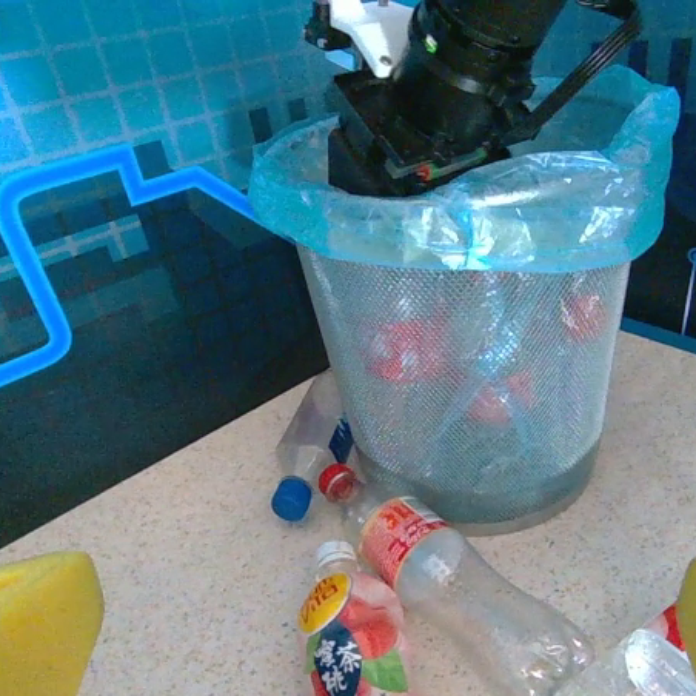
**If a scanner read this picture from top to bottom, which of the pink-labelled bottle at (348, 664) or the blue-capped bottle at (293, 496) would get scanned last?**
The pink-labelled bottle

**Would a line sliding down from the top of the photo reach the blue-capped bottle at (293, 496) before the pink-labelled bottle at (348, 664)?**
Yes

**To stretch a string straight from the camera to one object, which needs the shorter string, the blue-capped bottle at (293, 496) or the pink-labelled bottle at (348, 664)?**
The pink-labelled bottle

